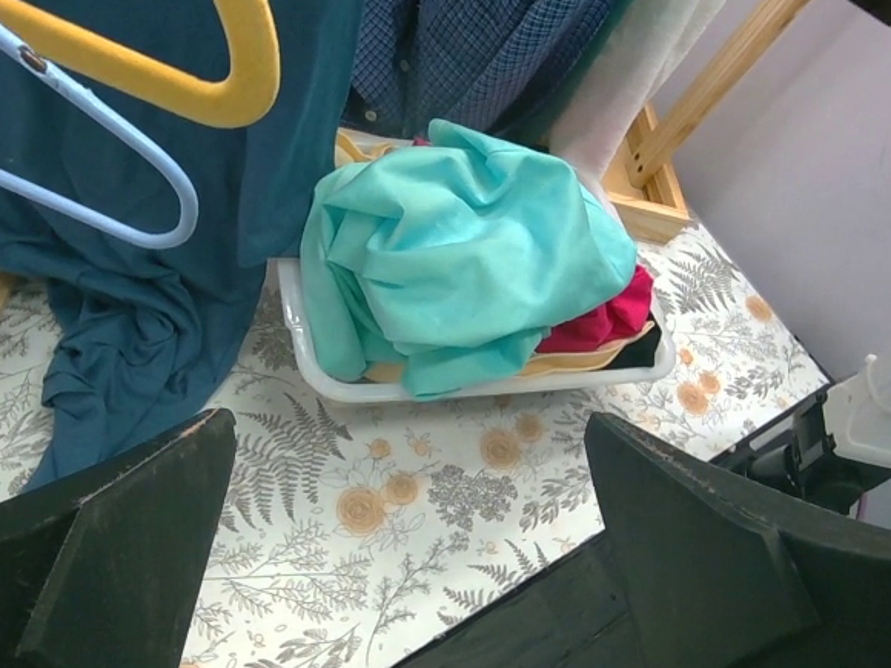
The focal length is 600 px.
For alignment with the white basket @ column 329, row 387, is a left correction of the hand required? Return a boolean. true
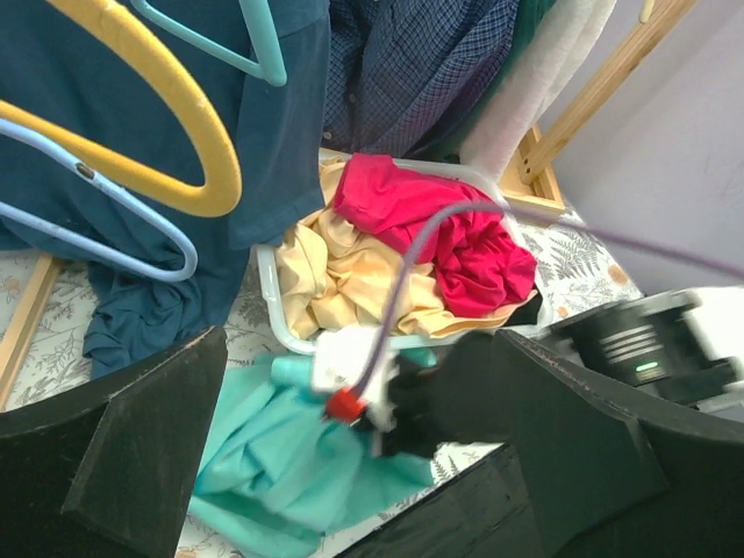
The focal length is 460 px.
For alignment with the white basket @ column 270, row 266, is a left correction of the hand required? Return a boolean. true
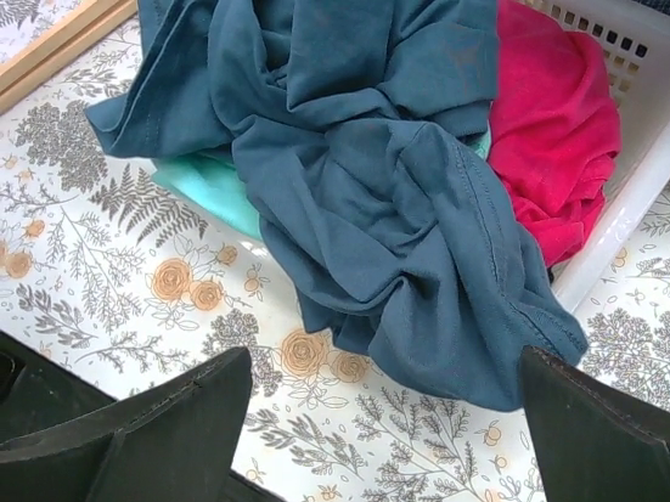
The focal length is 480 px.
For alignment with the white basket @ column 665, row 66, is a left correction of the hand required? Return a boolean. false
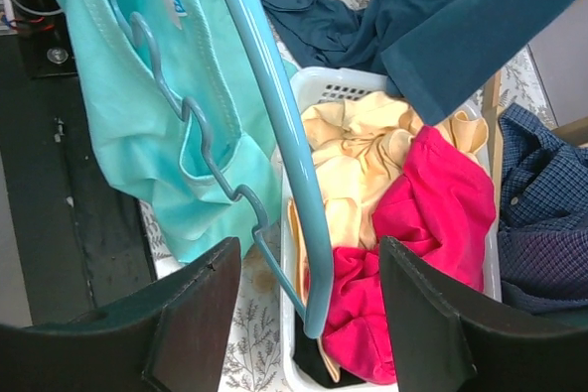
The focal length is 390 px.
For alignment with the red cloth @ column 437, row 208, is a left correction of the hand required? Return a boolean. false
